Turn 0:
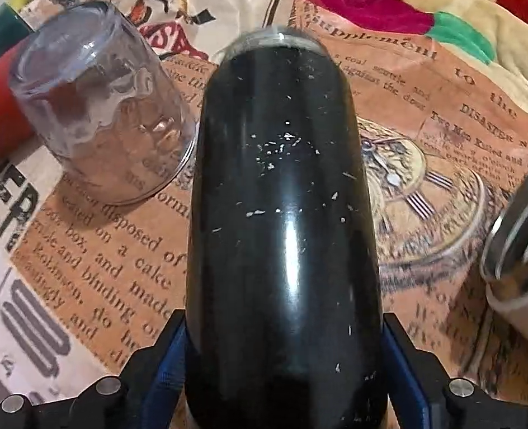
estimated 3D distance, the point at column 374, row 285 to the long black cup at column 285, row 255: 1.2 inches
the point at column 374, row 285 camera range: 3.9 inches
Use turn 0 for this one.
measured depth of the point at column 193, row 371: 3.5 inches
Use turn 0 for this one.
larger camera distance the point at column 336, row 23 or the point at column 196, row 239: The point at column 336, row 23
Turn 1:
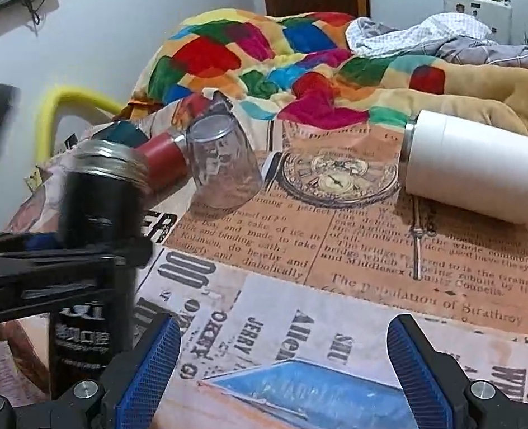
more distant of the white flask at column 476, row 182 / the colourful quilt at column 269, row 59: The colourful quilt
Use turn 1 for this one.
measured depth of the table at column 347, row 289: 10.6 inches
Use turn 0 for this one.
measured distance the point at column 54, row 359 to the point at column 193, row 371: 4.6 inches
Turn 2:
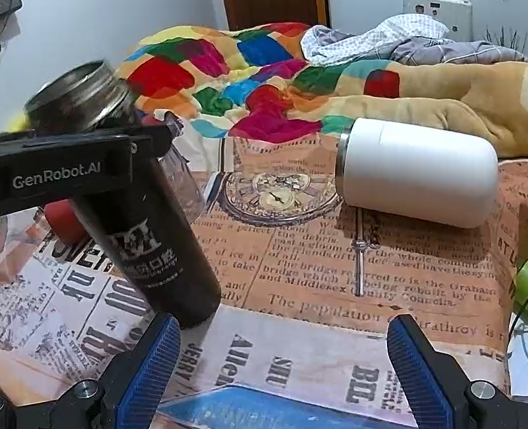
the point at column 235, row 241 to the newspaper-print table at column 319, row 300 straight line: 4.1 inches
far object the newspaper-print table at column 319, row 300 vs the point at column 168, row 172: The point at column 168, row 172
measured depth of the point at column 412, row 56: 26.3 inches
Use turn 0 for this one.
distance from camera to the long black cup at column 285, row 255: 3.6 inches
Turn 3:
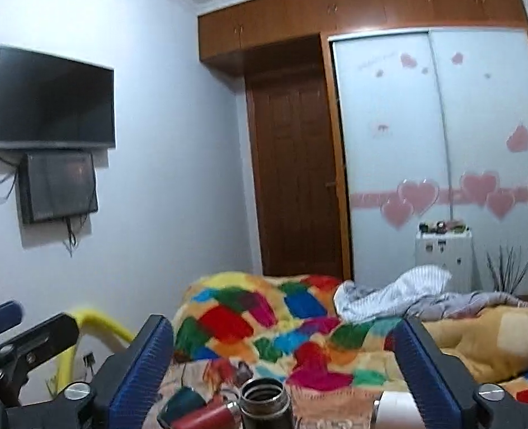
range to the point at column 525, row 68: 66.7 inches
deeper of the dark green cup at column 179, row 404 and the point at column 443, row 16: The point at column 443, row 16
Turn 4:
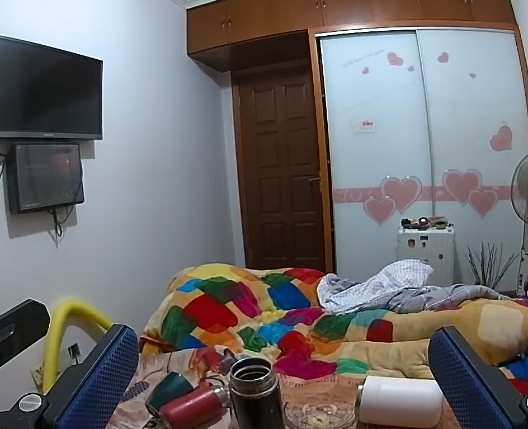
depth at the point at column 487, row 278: 78.1 inches
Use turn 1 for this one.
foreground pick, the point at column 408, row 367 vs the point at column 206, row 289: The point at column 408, row 367
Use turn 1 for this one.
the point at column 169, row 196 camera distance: 15.9 inches
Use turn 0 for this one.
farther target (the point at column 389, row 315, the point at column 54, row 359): The point at column 54, row 359
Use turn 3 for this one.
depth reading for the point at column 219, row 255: 109.0 inches
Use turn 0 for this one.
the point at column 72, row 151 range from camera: 5.3 inches
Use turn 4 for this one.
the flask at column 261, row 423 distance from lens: 14.3 inches
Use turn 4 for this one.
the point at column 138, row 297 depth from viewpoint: 76.9 inches
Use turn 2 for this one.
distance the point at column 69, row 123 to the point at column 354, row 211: 10.2 inches
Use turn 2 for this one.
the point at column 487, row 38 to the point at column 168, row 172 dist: 81.8 inches
